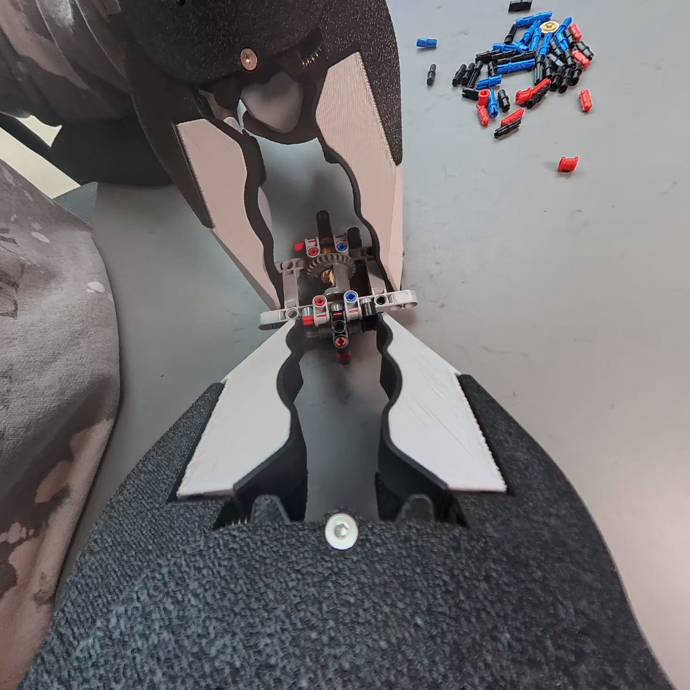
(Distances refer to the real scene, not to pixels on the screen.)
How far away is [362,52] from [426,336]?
0.122 metres

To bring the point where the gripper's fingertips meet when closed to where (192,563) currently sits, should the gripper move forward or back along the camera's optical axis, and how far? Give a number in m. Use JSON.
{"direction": "back", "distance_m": 0.105}

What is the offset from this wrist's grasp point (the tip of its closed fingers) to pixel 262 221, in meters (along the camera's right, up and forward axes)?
(-0.043, 0.050, -0.002)

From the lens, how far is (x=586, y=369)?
0.138 meters

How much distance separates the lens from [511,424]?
7.7 cm

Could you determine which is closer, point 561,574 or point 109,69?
point 561,574

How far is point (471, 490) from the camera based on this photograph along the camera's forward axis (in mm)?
62

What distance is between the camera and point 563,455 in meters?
0.129

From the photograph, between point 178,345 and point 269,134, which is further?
point 178,345

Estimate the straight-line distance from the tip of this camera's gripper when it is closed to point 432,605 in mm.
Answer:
122

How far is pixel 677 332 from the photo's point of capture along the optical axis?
0.135 meters

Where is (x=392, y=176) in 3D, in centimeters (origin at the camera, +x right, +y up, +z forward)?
(2.1, 7.4, 12.8)

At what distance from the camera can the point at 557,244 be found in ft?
0.527

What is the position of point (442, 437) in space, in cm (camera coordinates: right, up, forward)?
(2.5, -2.4, 7.4)

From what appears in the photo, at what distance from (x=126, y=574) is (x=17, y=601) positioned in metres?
0.195

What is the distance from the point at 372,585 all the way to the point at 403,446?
31 millimetres

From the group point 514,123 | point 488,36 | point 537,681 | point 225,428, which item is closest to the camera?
point 537,681

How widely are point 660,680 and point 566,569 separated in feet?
0.045

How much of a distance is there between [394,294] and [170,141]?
4.71 inches

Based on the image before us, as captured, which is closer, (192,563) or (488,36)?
(192,563)

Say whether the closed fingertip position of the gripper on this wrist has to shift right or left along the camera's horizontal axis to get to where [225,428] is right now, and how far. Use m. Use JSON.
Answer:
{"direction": "left", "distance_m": 0.031}

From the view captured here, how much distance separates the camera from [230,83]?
11.2 centimetres

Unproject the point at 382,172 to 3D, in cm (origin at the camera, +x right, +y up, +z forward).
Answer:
(1.6, 7.6, 12.7)

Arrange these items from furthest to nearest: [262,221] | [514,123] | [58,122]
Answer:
[58,122]
[514,123]
[262,221]

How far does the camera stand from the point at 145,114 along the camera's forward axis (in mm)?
116

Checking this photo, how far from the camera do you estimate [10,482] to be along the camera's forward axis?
0.139 meters

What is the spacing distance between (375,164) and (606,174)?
0.147 metres
